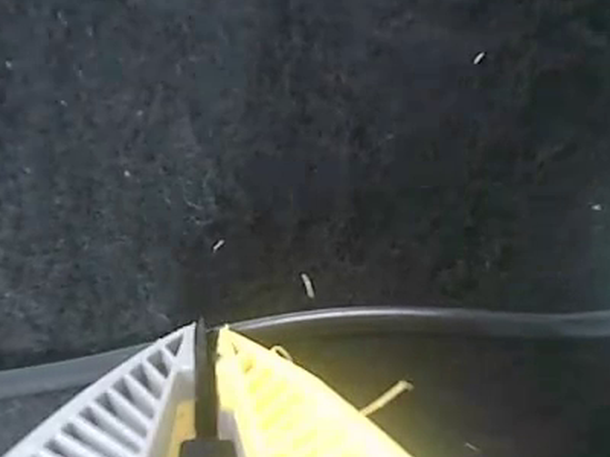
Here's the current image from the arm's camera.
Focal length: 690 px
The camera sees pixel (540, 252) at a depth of 11.9 cm.
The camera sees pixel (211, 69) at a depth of 11.1 cm.
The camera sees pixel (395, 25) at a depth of 11.1 cm.
